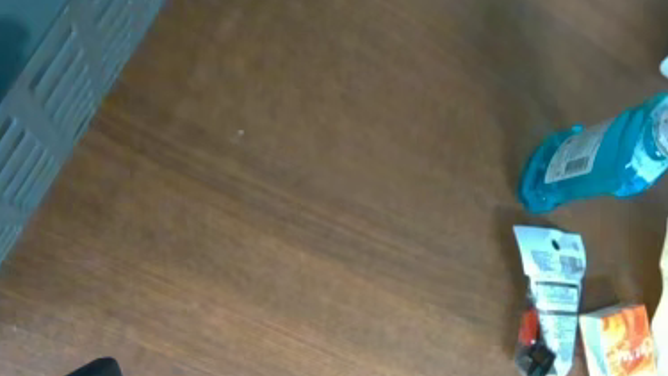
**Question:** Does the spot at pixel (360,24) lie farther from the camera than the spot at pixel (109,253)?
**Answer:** Yes

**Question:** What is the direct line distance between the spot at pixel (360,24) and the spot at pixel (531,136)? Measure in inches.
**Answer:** 6.6 inches

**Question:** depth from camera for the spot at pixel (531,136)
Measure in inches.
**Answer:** 18.3 inches

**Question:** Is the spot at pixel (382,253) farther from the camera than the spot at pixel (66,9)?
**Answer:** Yes

